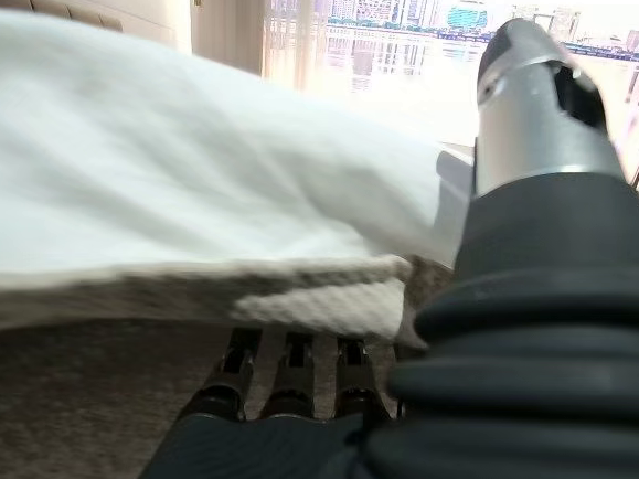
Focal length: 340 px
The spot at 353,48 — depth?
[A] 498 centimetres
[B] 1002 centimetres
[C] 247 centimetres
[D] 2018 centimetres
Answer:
C
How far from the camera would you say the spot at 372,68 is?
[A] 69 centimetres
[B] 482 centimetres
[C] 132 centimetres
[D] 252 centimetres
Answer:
D
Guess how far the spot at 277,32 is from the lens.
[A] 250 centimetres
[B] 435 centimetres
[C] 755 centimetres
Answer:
A
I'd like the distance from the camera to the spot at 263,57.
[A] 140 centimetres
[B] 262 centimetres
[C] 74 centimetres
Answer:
B
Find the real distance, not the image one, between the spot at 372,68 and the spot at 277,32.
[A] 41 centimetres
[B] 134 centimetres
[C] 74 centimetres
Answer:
C
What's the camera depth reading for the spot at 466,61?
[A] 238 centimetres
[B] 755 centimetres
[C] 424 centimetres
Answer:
A
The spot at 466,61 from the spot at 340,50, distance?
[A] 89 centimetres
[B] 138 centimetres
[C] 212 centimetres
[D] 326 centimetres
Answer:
A
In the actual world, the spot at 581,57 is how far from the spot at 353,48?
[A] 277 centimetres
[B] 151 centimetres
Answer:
B
